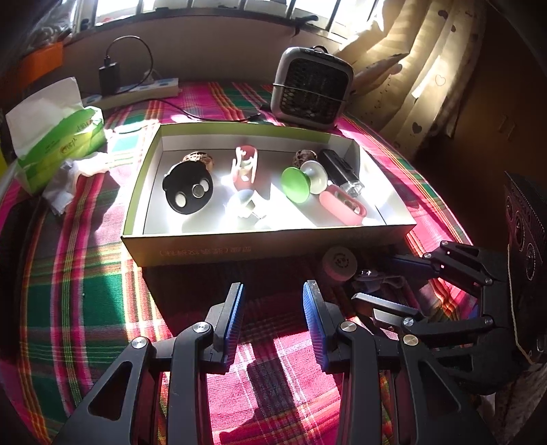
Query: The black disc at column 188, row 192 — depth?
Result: 5.9 in
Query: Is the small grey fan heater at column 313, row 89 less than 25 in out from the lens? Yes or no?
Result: yes
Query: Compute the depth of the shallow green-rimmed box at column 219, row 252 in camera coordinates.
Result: 5.1 in
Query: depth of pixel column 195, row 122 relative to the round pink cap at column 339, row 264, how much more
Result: 1.6 in
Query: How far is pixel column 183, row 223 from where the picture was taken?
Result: 6.0 in
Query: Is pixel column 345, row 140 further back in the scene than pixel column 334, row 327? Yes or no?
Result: yes
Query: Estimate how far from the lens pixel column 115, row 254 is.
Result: 4.9 in
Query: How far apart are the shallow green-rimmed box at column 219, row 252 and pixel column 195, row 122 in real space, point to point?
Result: 5.8 in
